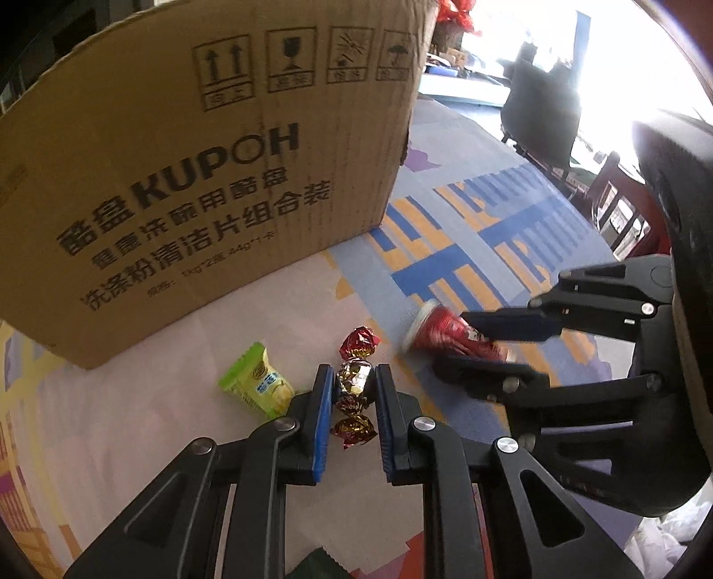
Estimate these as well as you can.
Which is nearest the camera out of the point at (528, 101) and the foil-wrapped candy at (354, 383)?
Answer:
The foil-wrapped candy at (354, 383).
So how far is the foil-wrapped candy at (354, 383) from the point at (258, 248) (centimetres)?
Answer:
7.8 cm.
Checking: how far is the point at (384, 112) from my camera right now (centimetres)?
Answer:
9.3 cm.
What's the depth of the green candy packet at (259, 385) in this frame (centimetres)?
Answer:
11.2 cm.
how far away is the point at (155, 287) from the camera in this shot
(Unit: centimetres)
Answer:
10.3 cm.
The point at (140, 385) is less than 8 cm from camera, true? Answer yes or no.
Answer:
No.
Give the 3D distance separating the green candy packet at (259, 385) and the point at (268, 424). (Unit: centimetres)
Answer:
4.1 cm.
